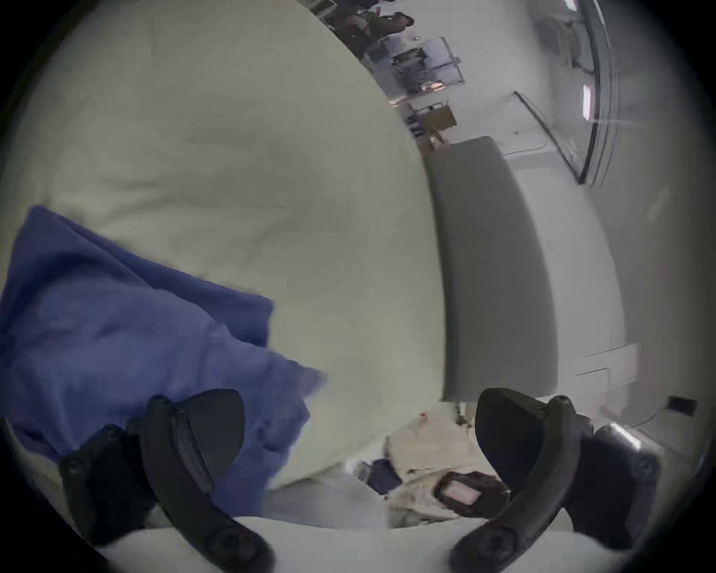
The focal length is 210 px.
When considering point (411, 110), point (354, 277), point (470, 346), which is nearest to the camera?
point (354, 277)

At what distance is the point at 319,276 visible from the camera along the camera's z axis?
0.918 ft

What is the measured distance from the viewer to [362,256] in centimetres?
37.8

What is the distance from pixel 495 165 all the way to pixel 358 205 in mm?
1052

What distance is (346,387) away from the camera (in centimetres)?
30.0

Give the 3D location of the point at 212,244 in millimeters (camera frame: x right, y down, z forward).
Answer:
(-133, -39, 162)

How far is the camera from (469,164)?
3.244 feet

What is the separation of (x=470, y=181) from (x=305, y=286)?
1.132 m

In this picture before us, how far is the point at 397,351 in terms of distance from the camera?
46.0cm

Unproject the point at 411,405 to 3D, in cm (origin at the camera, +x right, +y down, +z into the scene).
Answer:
(14.2, 31.4, 49.8)

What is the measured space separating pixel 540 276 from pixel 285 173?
0.957m

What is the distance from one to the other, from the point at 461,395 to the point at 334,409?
27.33 inches

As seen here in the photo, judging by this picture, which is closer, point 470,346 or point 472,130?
point 470,346

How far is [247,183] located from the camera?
0.196 meters

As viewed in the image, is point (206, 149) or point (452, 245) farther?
point (452, 245)

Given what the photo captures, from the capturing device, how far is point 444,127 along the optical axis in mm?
3951

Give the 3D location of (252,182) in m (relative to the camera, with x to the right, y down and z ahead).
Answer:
(-0.119, -0.118, 0.201)

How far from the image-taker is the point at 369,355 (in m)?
0.361

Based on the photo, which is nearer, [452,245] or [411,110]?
[452,245]

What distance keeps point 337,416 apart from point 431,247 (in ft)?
2.529

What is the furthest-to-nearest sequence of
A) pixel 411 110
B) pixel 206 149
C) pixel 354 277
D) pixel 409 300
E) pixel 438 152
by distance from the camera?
pixel 411 110
pixel 438 152
pixel 409 300
pixel 354 277
pixel 206 149

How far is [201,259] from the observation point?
0.152m

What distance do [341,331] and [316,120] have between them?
1.235 ft
